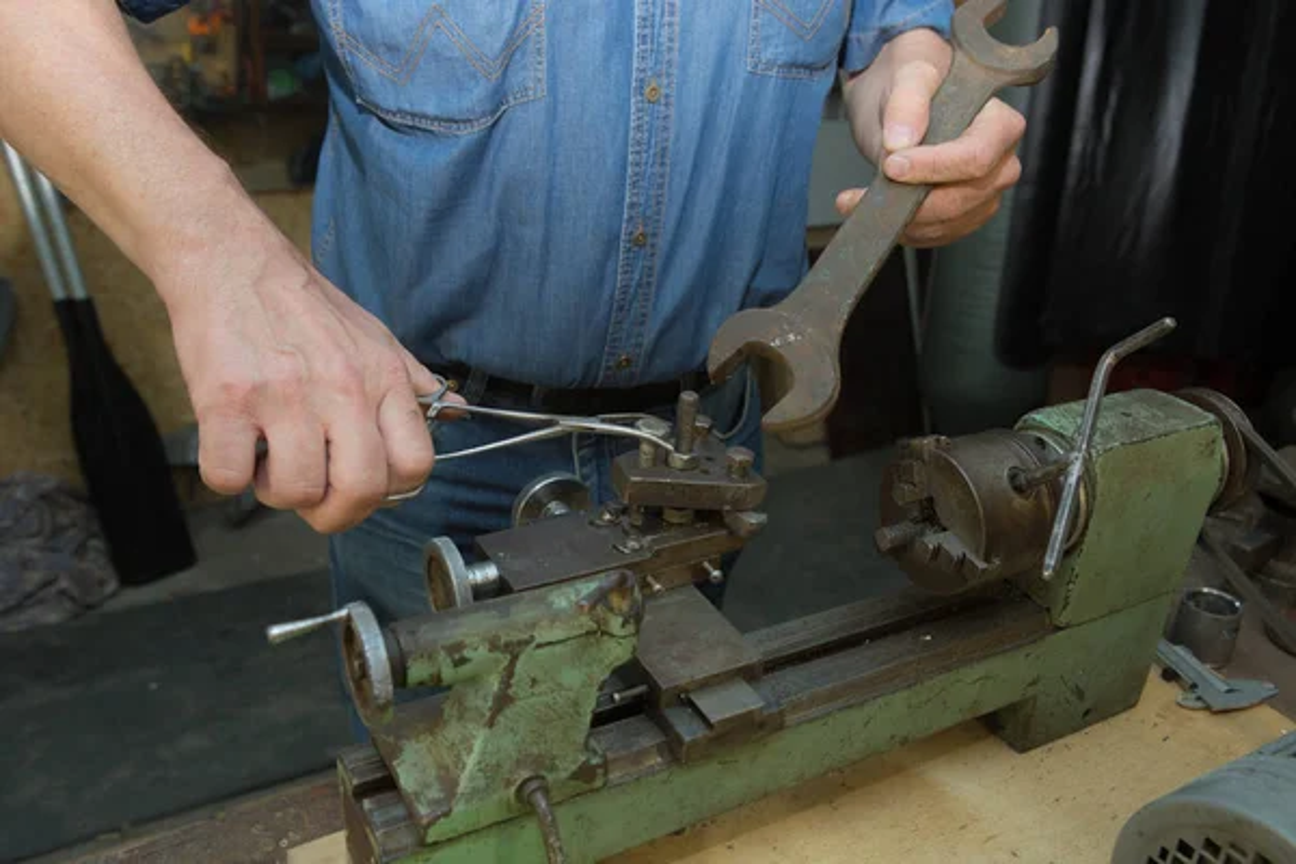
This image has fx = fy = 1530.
**How far from the camera would you say the metal pipe at (1087, 437) is? (in millimeters)**
901

**how far the metal pipe at (1087, 437) from the wrench handle at (886, 210)
(in millimeters)**
178

**Camera distance of the wrench handle at (886, 210)? (in millimeters)**
907

**What is the depth value of the surface at (1137, 525)? (in millimeters)**
946

**Could you estimate how far the surface at (990, 521) is from the camera? (in millimeters)**
882

